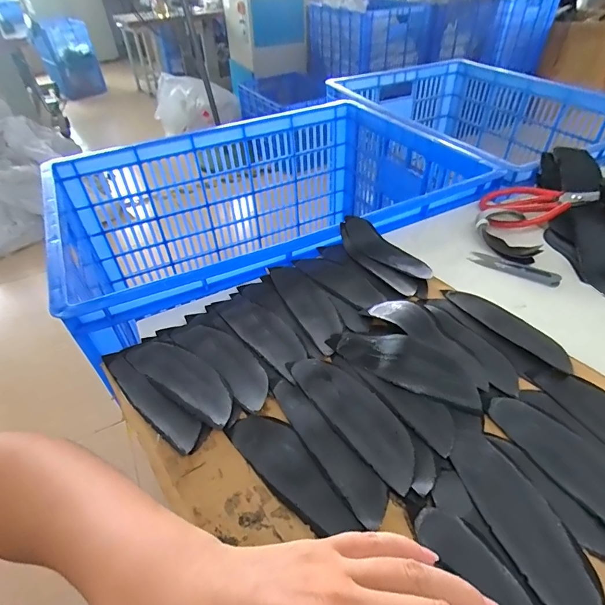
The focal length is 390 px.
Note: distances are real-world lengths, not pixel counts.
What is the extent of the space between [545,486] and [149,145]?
0.798 metres

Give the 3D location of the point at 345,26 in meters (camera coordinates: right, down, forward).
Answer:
(0.249, -1.594, 2.270)

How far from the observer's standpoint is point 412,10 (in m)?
2.197

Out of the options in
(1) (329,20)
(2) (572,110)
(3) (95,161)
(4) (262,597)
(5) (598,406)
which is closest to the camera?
(4) (262,597)

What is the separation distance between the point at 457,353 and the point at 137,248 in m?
0.743

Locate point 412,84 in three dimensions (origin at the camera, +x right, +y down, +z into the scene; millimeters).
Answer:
(326, -649, 1167)

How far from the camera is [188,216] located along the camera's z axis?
0.886 meters

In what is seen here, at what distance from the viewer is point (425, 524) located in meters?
0.270

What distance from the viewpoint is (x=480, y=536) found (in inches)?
10.38

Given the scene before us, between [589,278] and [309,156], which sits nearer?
[589,278]

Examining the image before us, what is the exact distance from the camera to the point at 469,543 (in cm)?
26.1

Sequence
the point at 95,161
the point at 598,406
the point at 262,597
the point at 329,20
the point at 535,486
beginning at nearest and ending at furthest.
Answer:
the point at 262,597 → the point at 535,486 → the point at 598,406 → the point at 95,161 → the point at 329,20

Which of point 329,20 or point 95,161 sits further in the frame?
point 329,20

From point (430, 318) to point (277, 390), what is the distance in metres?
0.171

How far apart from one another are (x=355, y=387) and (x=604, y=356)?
0.261m

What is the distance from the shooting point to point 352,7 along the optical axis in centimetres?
230.3

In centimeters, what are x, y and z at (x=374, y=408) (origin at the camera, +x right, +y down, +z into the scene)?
(6.2, 9.1, 33.8)

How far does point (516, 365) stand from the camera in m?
0.367

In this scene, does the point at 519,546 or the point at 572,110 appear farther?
the point at 572,110

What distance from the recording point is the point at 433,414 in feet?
1.087

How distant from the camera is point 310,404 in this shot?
344 mm

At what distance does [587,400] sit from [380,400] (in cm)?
17.3

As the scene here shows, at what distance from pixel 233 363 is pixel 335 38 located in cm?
251.3
